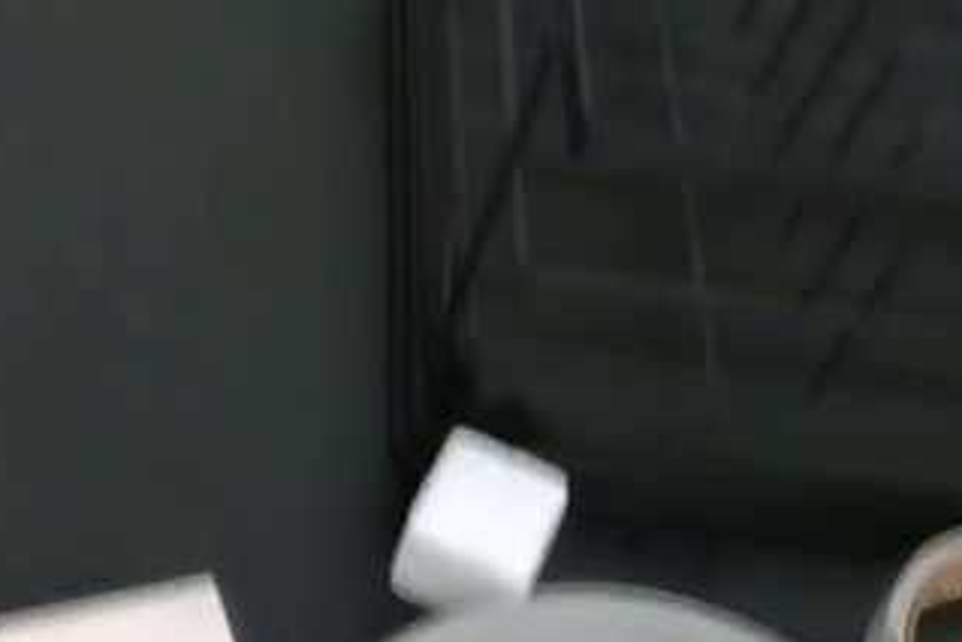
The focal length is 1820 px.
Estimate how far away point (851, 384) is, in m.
0.550
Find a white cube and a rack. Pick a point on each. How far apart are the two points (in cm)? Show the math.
White cube: pixel (484, 516), depth: about 45.7 cm
Rack: pixel (812, 224), depth: about 59.3 cm
Offset across the image: about 13.0 cm
Depth offset = 59.3 - 45.7 = 13.6 cm
Distance = sqrt(offset across the image^2 + depth offset^2) = sqrt(13.0^2 + 13.6^2) = 18.8 cm
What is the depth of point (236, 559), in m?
0.468
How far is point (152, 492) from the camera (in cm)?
47.4
